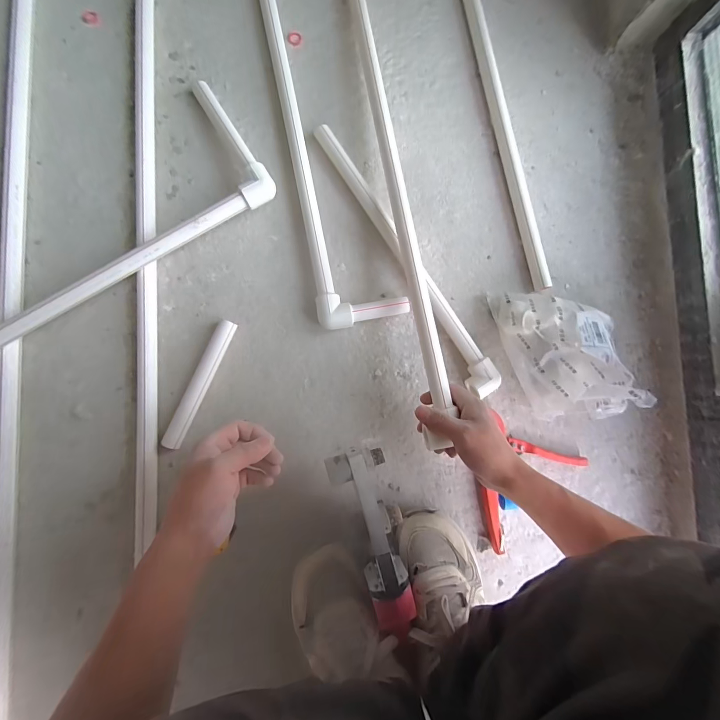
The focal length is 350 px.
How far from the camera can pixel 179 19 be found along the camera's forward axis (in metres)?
0.567

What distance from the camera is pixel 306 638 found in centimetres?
46.5

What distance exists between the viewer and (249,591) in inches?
19.64

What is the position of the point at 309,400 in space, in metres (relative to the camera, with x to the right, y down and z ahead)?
(-0.076, 0.062, 0.533)

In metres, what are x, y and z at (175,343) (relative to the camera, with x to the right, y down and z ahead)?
(-0.276, -0.025, 0.528)

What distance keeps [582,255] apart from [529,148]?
0.205m

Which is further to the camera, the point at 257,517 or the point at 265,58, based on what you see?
the point at 265,58

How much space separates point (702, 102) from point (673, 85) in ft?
0.191

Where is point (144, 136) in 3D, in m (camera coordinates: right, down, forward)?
(-0.326, -0.338, 0.532)

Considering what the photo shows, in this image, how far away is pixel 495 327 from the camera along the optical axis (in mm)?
548

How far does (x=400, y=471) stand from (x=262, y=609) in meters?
0.272

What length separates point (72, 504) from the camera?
0.507 m

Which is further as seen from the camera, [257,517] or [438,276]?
[438,276]

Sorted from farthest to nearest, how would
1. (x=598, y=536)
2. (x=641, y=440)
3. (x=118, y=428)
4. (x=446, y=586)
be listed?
(x=641, y=440), (x=118, y=428), (x=446, y=586), (x=598, y=536)

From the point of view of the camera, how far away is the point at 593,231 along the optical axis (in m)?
0.600

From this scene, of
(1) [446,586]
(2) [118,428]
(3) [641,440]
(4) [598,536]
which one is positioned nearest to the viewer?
(4) [598,536]

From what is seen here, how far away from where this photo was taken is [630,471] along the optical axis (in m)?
0.565

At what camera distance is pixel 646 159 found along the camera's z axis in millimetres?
598

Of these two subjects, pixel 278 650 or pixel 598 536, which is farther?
pixel 278 650

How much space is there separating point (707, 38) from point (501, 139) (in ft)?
1.051

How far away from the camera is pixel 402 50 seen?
599mm

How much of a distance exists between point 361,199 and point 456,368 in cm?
30.4

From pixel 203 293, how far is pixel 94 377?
201 millimetres
